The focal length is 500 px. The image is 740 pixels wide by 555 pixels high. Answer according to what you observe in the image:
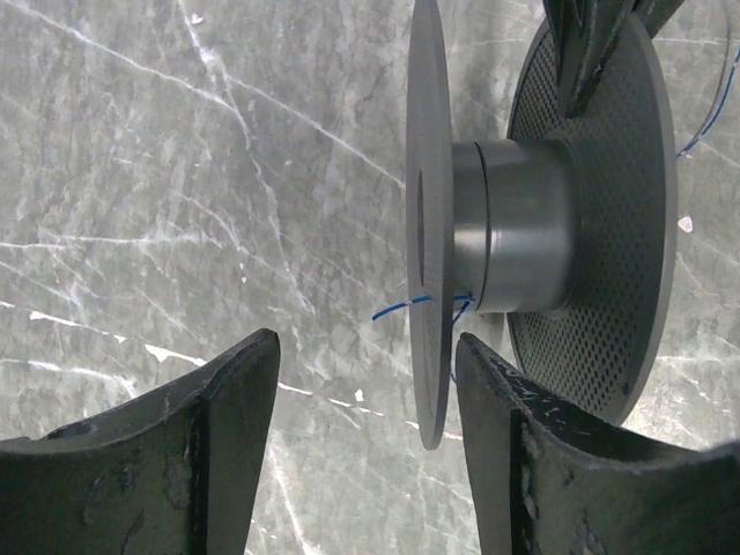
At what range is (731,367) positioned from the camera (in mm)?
302

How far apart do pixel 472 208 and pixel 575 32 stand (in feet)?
0.245

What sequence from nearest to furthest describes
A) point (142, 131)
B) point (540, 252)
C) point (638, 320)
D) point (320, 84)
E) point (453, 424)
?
1. point (638, 320)
2. point (540, 252)
3. point (453, 424)
4. point (320, 84)
5. point (142, 131)

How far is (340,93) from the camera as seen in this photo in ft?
1.201

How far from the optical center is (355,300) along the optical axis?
0.359 meters

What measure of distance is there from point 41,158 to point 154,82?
121 millimetres

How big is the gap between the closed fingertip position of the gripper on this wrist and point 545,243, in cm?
9.3

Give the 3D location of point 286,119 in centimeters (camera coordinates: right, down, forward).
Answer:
(-6.2, -11.8, 37.5)

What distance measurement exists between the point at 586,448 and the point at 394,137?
31.3 centimetres

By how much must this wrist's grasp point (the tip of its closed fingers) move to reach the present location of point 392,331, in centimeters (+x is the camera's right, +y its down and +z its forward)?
(1.7, 1.9, 20.3)

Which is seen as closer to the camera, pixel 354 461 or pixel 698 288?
pixel 698 288

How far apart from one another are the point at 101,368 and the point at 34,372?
66mm

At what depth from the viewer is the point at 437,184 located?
152mm

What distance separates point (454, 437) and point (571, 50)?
25.0 centimetres

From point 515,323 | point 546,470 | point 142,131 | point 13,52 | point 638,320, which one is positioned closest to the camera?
point 546,470

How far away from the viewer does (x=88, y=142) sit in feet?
1.362

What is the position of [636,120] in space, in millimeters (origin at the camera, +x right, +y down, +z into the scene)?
(85, -50, 155)

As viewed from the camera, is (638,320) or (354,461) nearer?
(638,320)

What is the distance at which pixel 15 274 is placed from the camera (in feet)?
1.405

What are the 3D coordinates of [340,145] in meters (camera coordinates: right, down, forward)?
(-0.021, -0.096, 0.365)

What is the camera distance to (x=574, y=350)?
209 millimetres

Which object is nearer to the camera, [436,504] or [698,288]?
[698,288]

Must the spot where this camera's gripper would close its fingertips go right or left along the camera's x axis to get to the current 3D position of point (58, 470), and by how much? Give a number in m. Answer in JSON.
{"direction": "left", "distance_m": 0.030}

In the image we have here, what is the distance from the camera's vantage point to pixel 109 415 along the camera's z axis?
84 millimetres

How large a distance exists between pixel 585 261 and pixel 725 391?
0.189m

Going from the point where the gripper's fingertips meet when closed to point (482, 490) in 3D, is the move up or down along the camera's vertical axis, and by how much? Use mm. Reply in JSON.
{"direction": "down", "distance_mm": 28}

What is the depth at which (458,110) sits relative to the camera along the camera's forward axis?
346mm
